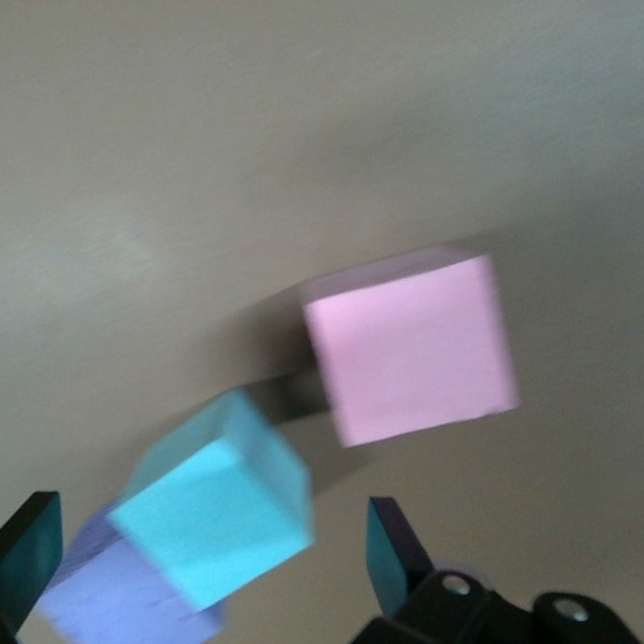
Estimate the gripper-frame move that brings the fingertips to the pink block seen at 406,328.
0.069 metres right, 0.059 metres up and 0.032 metres forward from the fingertips.

What's the left-right separation from the fingertips to the blue block seen at 214,506?
0.003 metres left, approximately.

distance camera the blue block seen at 214,506
Looks like 0.211 metres.

